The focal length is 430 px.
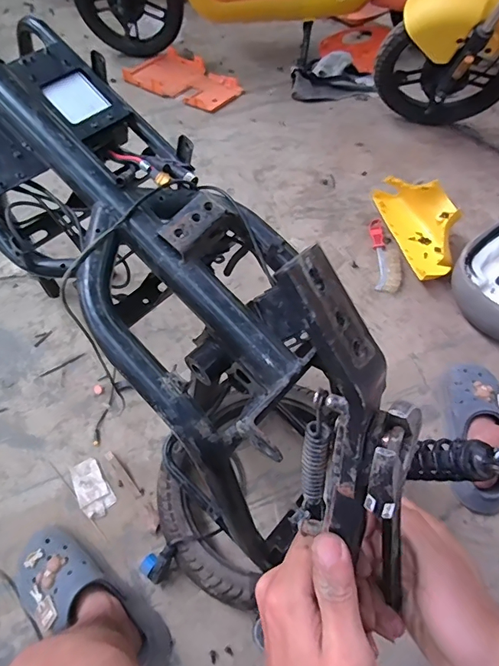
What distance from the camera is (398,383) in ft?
2.79

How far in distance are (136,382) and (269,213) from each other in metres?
0.85

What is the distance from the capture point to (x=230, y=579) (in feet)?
2.07

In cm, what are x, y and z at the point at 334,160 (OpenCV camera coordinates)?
(24.4, -49.9, 124.8)

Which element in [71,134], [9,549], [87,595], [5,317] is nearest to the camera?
[71,134]

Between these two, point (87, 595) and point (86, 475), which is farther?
point (86, 475)

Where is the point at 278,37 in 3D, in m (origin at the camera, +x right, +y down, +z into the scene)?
(0.115, -1.188, 1.734)

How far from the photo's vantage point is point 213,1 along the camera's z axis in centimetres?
136.7

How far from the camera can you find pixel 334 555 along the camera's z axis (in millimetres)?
230

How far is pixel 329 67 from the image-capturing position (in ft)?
4.88

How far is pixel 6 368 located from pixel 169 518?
0.49 metres

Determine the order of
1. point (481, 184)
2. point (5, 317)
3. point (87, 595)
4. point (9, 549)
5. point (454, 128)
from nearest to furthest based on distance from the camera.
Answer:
point (87, 595) → point (9, 549) → point (5, 317) → point (481, 184) → point (454, 128)

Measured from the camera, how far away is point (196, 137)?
1334 mm

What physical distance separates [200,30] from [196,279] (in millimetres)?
1742

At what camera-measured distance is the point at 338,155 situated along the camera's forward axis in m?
1.25

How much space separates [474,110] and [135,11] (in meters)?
1.19

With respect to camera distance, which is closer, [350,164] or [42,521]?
[42,521]

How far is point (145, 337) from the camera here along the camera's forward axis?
0.95 metres

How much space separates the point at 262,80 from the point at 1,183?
138.6 cm

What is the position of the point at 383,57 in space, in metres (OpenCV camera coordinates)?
(0.371, -0.763, 1.195)

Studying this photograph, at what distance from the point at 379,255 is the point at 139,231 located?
77.3 centimetres

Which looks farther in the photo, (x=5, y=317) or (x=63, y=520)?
(x=5, y=317)

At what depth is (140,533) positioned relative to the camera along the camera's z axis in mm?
723
